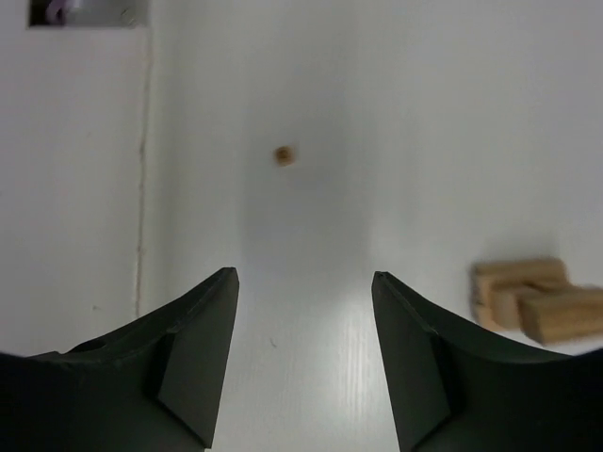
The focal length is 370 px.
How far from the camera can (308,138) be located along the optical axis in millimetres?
366

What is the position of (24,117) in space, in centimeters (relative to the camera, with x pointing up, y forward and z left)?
(11.8, 38.2, 29.7)

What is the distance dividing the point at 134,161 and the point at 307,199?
18.1 centimetres

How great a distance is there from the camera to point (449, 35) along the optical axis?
356 mm

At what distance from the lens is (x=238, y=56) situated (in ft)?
1.219

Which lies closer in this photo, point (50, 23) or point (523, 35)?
point (523, 35)

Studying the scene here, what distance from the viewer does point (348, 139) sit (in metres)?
0.363

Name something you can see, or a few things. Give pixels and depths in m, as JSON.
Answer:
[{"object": "stacked wood blocks", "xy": [528, 297], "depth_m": 0.301}]

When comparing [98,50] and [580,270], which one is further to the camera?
[98,50]

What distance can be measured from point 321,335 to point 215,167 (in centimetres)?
19.8

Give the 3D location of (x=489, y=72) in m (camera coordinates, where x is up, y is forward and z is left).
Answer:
(0.153, 0.353, -0.174)

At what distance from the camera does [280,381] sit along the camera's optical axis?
0.366m

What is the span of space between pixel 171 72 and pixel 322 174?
7.40 inches

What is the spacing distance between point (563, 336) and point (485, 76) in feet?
0.795

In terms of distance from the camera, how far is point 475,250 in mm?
353

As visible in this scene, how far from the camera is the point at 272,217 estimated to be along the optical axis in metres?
0.368

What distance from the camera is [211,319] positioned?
123 millimetres
